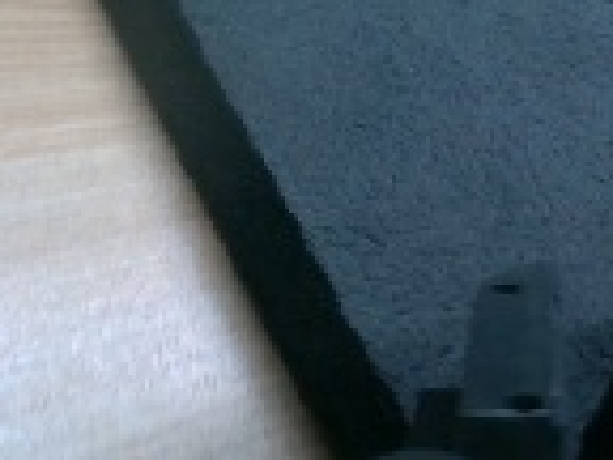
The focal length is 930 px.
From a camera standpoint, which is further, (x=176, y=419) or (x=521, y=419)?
(x=176, y=419)

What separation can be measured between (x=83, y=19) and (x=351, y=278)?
6.9 cm

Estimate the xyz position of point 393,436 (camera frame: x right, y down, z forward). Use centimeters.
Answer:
(1.0, 2.3, 10.2)

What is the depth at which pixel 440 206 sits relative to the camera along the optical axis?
13.2cm

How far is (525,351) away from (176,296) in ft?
0.201

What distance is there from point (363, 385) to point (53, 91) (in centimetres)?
7.0

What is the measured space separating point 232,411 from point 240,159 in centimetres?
3.4

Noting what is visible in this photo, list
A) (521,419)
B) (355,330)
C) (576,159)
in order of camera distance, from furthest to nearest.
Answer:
(576,159) > (355,330) > (521,419)

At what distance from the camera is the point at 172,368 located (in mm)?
125

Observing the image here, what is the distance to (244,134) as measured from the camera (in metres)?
0.133

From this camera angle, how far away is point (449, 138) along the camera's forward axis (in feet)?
0.478

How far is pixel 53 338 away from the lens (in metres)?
0.126

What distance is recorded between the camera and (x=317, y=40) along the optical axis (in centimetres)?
15.5

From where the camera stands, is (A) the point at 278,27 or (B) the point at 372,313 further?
(A) the point at 278,27

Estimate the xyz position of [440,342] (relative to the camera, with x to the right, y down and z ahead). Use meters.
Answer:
(0.016, 0.014, 0.111)

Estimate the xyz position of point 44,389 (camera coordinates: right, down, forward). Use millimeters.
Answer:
(-31, 20, 122)

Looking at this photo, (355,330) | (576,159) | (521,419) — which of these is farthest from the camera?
(576,159)

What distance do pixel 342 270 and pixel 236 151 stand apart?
0.086 ft

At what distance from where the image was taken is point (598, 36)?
17.3cm

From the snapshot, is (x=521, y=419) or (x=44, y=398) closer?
(x=521, y=419)

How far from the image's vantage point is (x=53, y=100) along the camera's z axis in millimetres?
147

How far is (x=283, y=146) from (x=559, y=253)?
0.042 metres

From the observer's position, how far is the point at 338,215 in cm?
12.4
